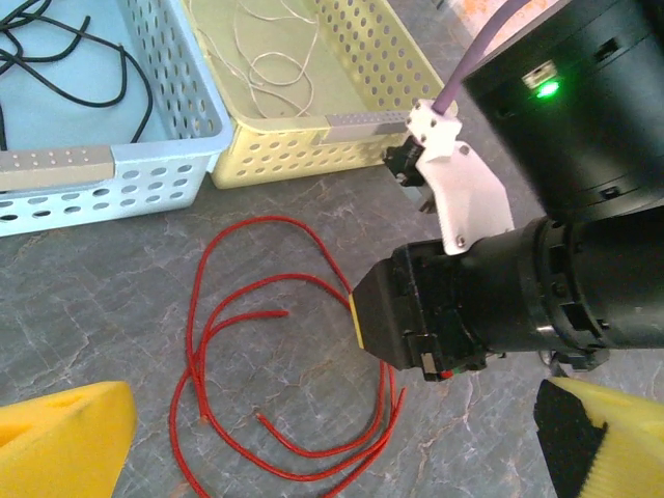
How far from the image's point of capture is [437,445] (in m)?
0.29

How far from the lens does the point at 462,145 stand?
0.23 metres

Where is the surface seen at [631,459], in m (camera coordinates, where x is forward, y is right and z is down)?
(0.064, 0.048, 0.033)

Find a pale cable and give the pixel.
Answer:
(275, 62)

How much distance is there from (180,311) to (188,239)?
0.170 feet

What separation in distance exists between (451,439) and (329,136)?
0.763 ft

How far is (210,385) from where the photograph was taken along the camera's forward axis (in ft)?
0.79

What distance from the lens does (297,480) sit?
236 mm

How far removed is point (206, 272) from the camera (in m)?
0.27

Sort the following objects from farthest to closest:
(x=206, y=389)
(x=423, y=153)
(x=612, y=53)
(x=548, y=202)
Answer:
1. (x=206, y=389)
2. (x=423, y=153)
3. (x=548, y=202)
4. (x=612, y=53)

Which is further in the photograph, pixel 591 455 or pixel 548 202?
pixel 548 202

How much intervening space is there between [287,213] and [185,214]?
79 millimetres

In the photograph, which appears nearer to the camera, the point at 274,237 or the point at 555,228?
the point at 555,228

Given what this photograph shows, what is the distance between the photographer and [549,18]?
10.3 cm

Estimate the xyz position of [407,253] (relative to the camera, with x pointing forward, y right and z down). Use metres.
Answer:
(0.187, 0.037, 0.002)

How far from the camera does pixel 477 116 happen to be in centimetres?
53.0

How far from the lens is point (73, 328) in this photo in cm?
22.3

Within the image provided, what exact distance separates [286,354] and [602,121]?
21.7cm
